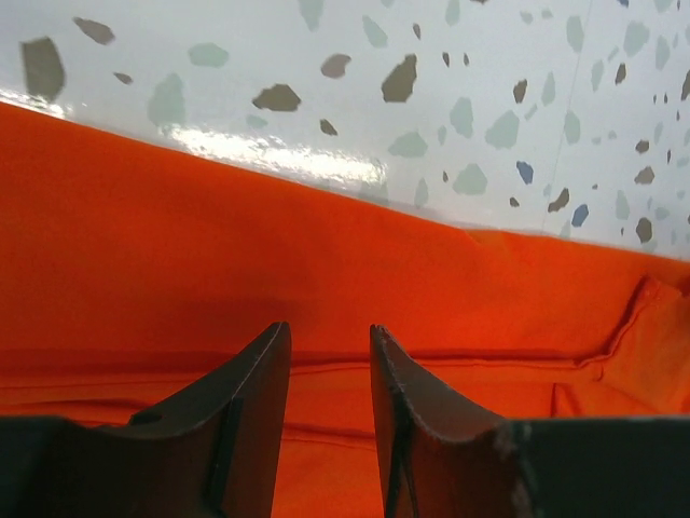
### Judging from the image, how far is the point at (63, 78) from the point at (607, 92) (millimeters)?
275 mm

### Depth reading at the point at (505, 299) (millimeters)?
231 mm

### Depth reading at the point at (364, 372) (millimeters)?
205 mm

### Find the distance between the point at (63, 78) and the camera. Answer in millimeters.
138 mm

